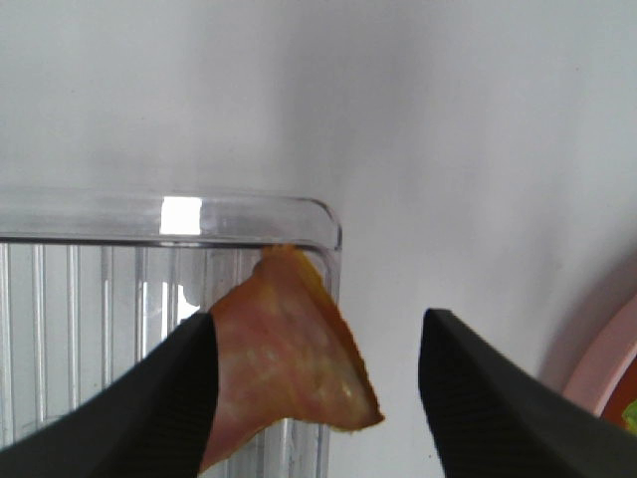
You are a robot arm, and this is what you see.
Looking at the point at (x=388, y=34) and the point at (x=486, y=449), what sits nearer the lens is the point at (x=486, y=449).
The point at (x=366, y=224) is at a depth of 182 millimetres.
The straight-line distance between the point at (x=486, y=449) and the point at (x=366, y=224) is 107 millimetres.
